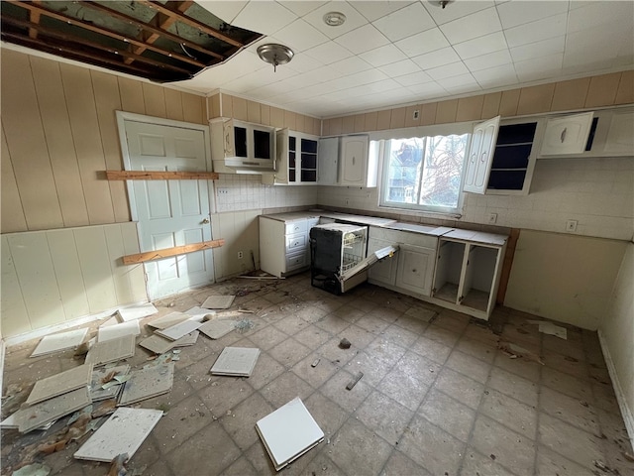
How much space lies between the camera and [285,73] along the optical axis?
8.57 ft

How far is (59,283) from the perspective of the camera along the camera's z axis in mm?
2535

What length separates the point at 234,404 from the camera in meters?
1.79

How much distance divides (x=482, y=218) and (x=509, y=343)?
57.8 inches

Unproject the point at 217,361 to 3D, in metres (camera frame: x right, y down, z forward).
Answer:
(-0.84, 1.04, 2.17)

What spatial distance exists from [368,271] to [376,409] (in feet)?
6.93

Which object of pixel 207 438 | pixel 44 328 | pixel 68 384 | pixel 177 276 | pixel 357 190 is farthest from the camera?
pixel 357 190

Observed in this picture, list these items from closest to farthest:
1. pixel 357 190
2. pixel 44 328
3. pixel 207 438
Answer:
pixel 207 438 < pixel 44 328 < pixel 357 190

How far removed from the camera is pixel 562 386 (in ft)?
6.62

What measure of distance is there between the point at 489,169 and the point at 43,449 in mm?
4070

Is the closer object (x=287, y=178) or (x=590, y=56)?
(x=590, y=56)

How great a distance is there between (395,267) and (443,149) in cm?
174

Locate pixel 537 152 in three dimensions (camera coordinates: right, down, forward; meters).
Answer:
(2.25, -0.87, 2.62)

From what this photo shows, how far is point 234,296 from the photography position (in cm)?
336

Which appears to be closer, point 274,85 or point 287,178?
point 274,85

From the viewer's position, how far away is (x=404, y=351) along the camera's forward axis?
238cm

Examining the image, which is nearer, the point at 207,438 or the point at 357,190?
the point at 207,438

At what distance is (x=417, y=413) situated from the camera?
5.77 ft

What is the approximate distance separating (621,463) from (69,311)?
444cm

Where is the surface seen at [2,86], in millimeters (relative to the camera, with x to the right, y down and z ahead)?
(-2535, -1218, 2072)

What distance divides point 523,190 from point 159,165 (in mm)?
4074

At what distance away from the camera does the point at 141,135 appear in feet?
9.34

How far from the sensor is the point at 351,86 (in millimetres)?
2961
